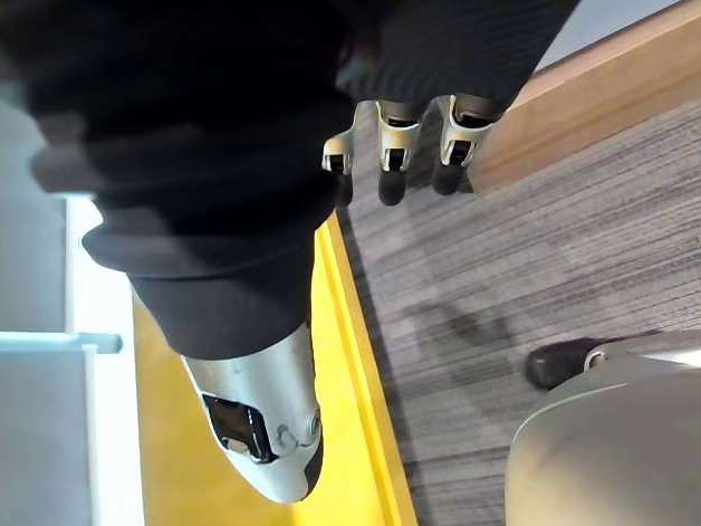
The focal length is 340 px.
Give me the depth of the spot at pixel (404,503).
16.4 in

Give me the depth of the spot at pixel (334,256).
20.5 in

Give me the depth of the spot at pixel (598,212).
22.0 in

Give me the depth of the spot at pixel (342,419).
17.5 in

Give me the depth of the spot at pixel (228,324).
2.5 in

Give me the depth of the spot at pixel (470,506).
20.9 in

